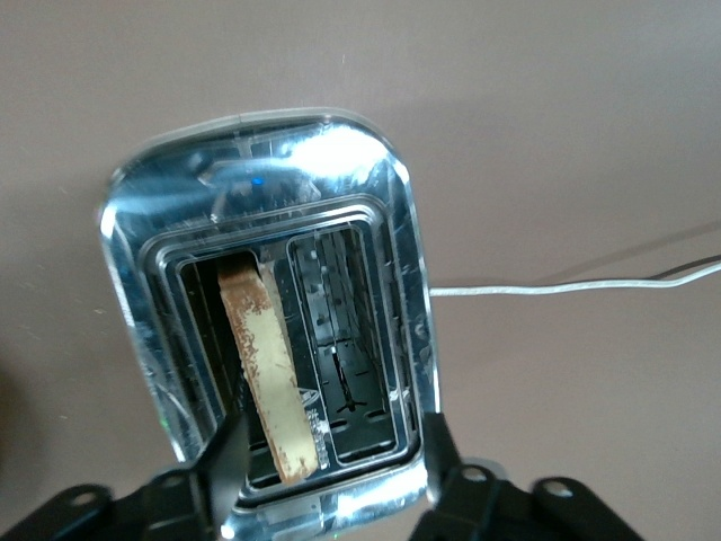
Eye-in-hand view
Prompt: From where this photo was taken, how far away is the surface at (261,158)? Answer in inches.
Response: roughly 7.6in

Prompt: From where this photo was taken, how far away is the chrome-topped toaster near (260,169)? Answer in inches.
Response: roughly 7.7in

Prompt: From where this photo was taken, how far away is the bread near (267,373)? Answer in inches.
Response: roughly 8.3in

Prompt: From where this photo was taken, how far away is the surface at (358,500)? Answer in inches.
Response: roughly 10.2in

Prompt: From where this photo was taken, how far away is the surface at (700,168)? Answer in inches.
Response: roughly 17.8in

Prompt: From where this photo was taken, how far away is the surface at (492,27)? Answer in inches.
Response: roughly 14.5in

